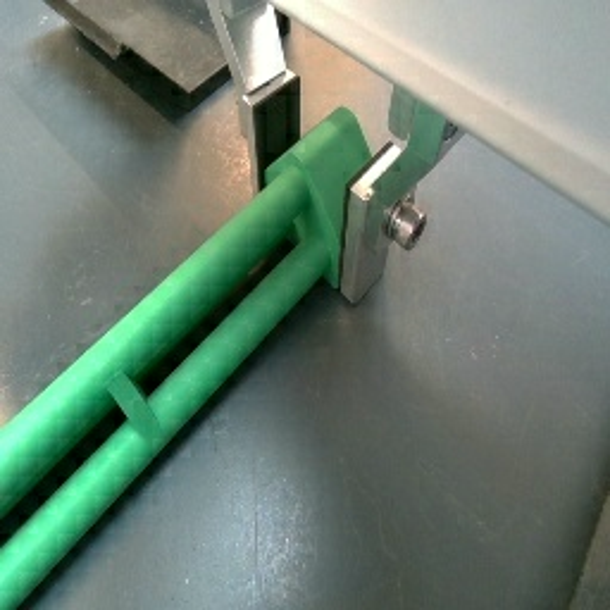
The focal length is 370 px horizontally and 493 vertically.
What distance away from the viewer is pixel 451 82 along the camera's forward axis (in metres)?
0.070

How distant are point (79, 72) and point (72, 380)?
0.179 metres

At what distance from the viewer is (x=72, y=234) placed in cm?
16.1

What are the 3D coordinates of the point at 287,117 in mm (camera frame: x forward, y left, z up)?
(141, 4, 53)

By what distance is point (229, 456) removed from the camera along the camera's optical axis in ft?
0.383

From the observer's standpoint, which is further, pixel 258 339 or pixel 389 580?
pixel 258 339

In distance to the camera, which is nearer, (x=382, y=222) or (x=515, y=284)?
(x=382, y=222)

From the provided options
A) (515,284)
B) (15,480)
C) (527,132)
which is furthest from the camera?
(515,284)

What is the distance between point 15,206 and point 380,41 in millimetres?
174

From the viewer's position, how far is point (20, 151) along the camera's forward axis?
7.34 inches

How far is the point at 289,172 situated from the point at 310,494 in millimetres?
78

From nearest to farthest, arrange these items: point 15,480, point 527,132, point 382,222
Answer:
point 527,132 < point 15,480 < point 382,222

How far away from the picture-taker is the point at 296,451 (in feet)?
0.382

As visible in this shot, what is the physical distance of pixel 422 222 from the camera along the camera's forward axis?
0.114 meters

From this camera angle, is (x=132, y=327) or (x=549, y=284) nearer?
(x=132, y=327)

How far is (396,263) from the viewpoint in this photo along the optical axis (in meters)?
0.146

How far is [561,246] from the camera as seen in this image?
0.146 meters

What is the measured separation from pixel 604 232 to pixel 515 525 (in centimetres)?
10.2

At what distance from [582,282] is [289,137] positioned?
4.69 inches

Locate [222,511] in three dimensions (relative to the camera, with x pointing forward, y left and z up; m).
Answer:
(0.110, 0.022, -0.046)

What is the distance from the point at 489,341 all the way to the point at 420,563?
0.203ft

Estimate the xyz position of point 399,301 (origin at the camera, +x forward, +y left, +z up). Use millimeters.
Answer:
(139, -38, 1)

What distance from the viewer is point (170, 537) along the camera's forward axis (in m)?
0.107
